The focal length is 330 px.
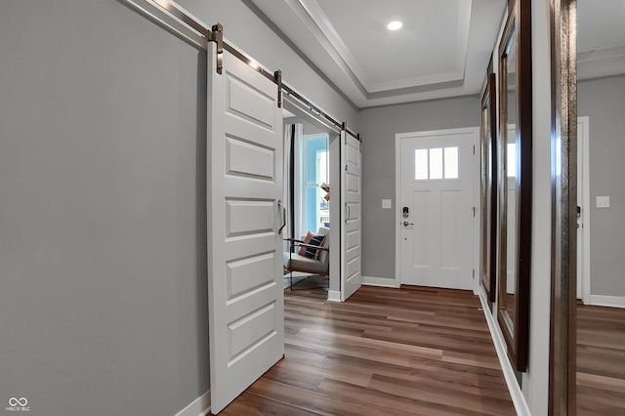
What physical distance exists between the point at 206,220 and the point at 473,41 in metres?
2.68

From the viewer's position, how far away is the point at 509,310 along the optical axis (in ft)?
6.74

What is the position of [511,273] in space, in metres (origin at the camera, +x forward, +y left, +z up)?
(1.99, -1.21, -0.40)

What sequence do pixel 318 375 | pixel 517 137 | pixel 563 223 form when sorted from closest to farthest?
pixel 563 223 < pixel 517 137 < pixel 318 375

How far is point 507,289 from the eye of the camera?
216cm

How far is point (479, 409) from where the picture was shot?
1809mm

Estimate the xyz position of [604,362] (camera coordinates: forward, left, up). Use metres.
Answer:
(0.78, -0.70, -0.37)

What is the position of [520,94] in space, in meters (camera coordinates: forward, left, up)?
(1.64, -1.04, 0.57)

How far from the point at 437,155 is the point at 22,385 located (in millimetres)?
4472

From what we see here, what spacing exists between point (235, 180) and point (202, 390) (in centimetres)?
117

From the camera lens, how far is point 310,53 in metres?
2.97

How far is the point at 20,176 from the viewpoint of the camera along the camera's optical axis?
1.03 meters

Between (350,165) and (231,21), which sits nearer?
(231,21)

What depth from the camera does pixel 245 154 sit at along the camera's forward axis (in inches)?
78.4

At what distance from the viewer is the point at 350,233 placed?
4.12m

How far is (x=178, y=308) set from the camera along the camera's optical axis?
162 cm

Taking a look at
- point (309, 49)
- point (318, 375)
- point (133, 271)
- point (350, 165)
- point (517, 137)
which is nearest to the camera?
point (133, 271)

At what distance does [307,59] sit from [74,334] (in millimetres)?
2763

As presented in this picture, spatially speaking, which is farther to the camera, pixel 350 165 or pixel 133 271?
pixel 350 165

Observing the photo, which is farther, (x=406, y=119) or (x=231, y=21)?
(x=406, y=119)

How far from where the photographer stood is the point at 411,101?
177 inches

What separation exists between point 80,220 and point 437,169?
13.7ft

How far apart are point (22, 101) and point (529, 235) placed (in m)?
2.11
